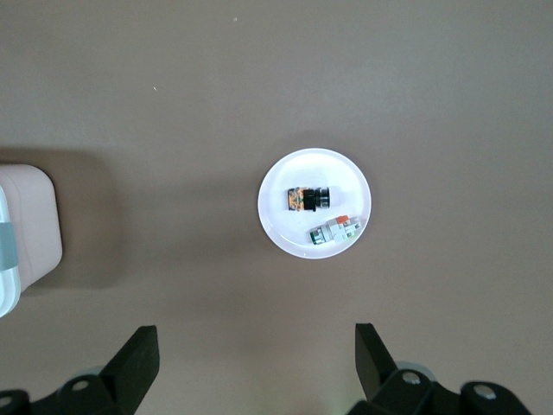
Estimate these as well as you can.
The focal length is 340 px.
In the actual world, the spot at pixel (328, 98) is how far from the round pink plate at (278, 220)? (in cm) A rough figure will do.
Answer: Around 21 centimeters.
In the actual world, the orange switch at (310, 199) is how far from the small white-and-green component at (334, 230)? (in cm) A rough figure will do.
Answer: Around 7 centimeters.
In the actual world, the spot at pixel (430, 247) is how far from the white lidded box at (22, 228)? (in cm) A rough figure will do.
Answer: Around 64 centimeters.
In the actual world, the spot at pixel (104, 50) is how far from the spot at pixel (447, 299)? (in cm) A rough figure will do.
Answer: Around 71 centimeters.
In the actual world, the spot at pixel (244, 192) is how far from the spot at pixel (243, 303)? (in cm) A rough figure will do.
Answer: Around 21 centimeters.
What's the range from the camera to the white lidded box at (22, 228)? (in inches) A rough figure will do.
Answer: That's 19 inches.
